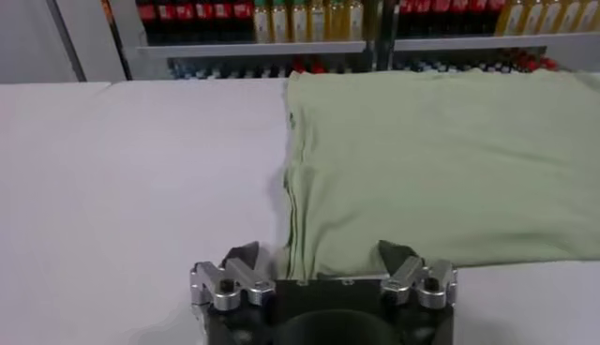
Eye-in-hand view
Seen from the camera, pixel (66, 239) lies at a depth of 26.1 centimeters.
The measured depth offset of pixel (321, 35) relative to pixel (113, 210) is 89.7 centimeters.
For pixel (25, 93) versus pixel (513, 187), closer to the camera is pixel (513, 187).
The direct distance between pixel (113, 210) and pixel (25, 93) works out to 37.0 centimeters.
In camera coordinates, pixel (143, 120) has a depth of 41.3 centimeters.
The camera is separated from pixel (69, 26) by 169.0 centimeters.
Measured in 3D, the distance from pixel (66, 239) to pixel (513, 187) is 42.3 centimeters.
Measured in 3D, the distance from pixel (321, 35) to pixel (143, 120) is 94.5 centimeters.
